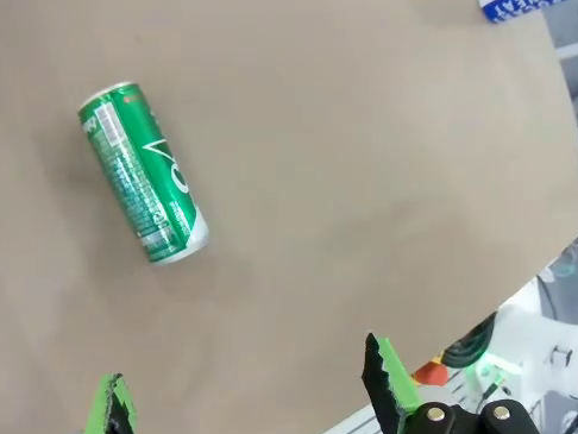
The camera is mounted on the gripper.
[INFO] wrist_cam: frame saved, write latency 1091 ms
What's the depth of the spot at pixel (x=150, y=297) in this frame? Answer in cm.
34.5 cm
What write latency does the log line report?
1091 ms
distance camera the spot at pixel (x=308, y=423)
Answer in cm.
40.5 cm
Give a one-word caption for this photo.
Can
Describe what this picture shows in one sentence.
A green drink can lies on its side on a plain tan surface, with green-tipped black gripper fingers at the bottom edge and some cluttered equipment in the lower right corner.
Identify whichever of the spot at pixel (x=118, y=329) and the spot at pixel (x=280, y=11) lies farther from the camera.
the spot at pixel (x=280, y=11)
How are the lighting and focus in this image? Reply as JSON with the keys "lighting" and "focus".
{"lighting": "bright and even, with soft shadows", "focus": "slightly soft"}
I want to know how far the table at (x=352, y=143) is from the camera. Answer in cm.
42.6 cm
